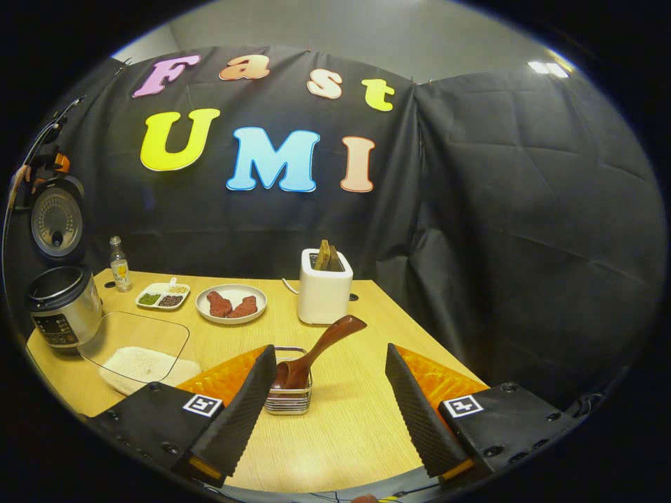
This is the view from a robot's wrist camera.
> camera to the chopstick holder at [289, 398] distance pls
roughly 10 inches
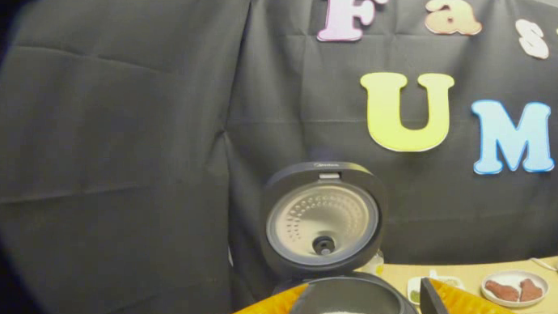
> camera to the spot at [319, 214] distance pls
roughly 19 inches
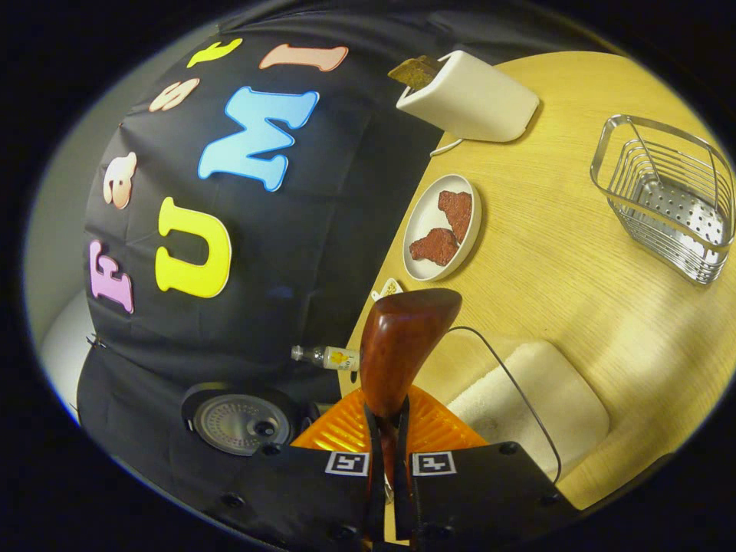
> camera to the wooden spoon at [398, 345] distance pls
roughly 3 inches
